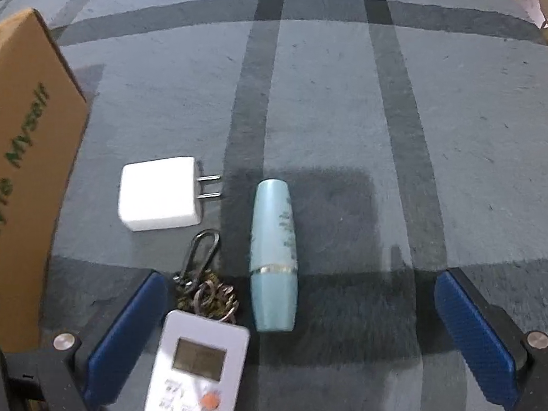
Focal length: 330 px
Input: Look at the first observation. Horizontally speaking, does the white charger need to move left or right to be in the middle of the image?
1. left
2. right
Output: 2. right
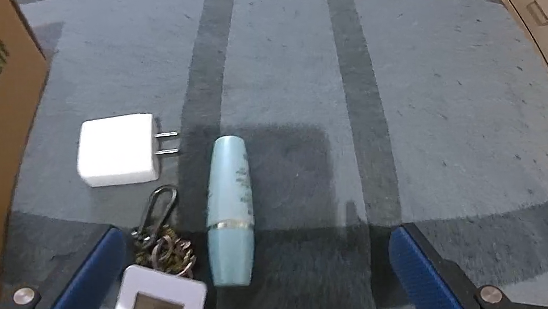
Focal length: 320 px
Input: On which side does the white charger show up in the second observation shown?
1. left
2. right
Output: 1. left
